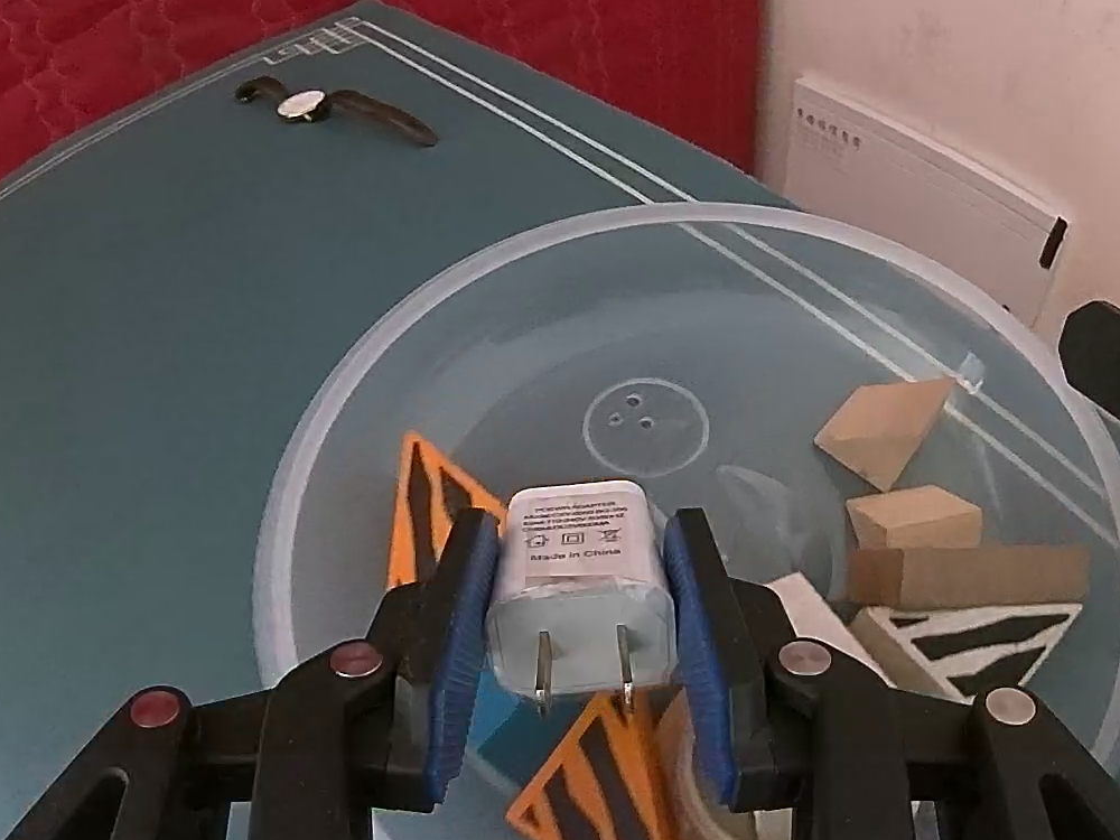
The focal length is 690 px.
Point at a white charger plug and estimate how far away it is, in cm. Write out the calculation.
Location: (580, 609)
Endpoints: (493, 602), (668, 589)
Size in the image = √((668 − 493)² + (602 − 589)²) = 175 px
Real size ≈ 2.6 cm
Depth = focal length × real size ÷ size in the image = 690 × 2.6 ÷ 175 = 10.3 cm
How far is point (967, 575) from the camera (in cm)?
13.1
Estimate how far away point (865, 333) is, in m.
0.221
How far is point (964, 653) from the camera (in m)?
0.123
